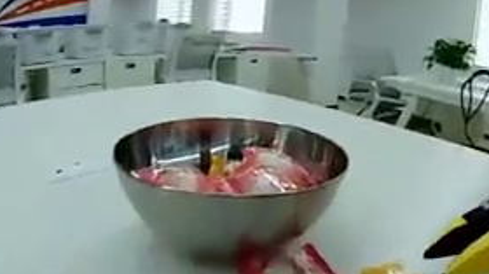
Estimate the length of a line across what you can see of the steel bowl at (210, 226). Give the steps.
Actual size: about 15.0 cm
Edges: (124, 188), (336, 188)
Size in pixels = 336 - 124 = 212 px
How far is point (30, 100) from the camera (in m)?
1.876
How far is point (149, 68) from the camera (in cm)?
240.0
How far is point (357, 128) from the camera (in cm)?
80.8
